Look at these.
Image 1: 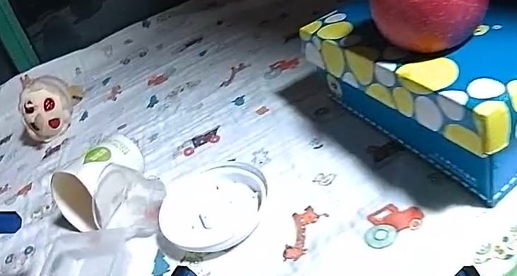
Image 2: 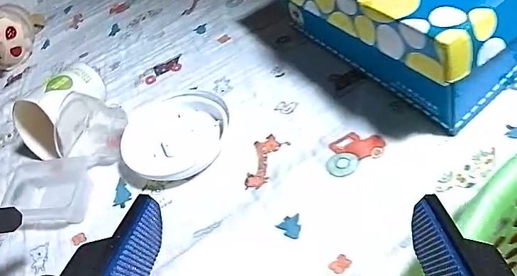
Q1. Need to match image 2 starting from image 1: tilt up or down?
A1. down

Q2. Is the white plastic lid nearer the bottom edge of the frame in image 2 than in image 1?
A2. no

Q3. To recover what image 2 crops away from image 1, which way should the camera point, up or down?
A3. up

